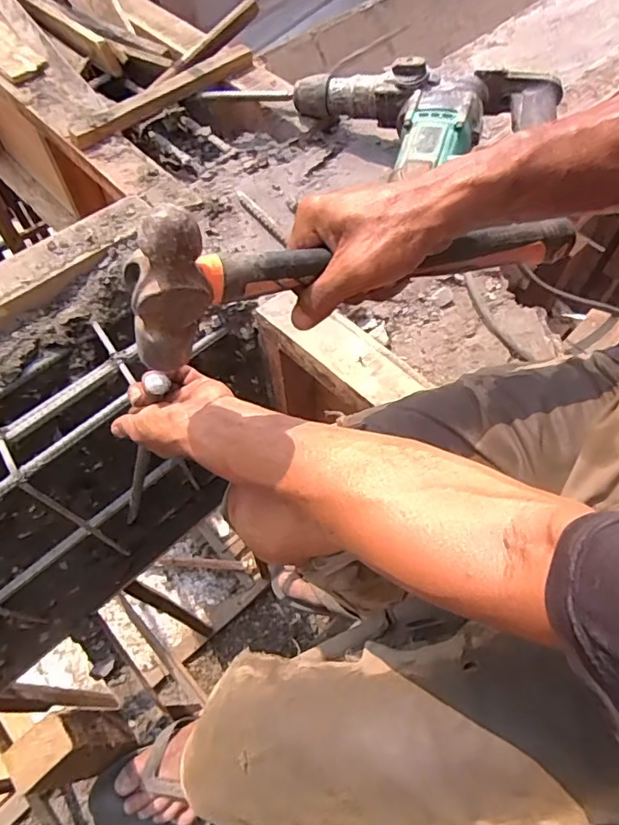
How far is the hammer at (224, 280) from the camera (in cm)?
37.6
